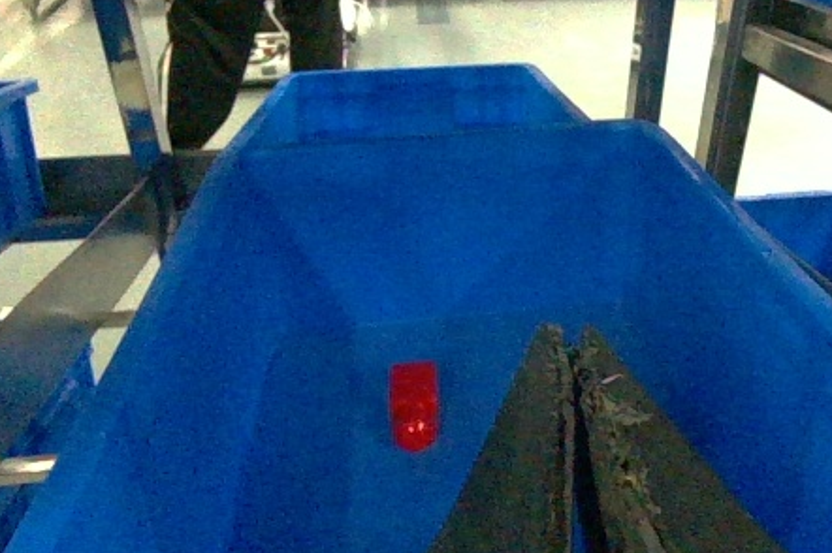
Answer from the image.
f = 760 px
Q: How broad is the red block @ (415, 405) in mm?
A: 32
Q: What's the as-the-crow-flies distance from the red block @ (415, 405) to the blue box @ (791, 279) in mm?
A: 258
Q: depth of the red block @ (415, 405)
I need it in mm.
A: 504
